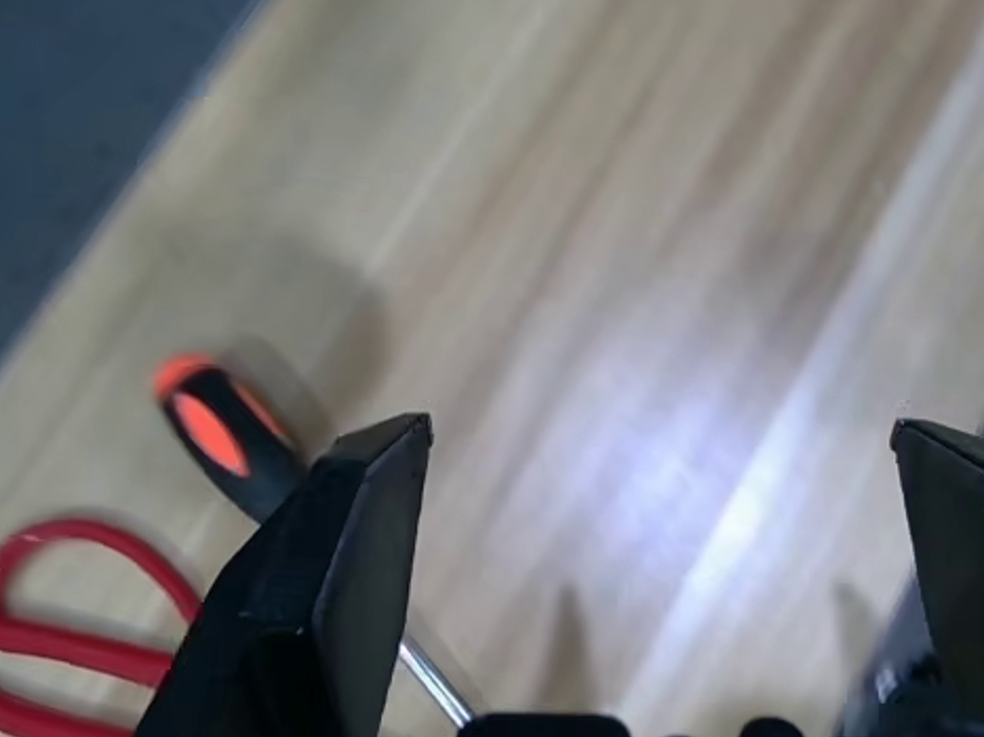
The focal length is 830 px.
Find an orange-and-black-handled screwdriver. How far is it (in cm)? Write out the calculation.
Position in the image: (241, 447)
Edge pixels: (195, 459), (260, 402)
Size in the image = sqrt((260 - 195)**2 + (459 - 402)**2) = 86 px
Actual size ~ 2.4 cm
Distance = focal length * actual size / size in the image = 830 * 2.4 / 86 = 23.2 cm
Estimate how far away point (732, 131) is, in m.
0.266
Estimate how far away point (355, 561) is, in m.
0.092
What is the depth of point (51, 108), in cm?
25.4
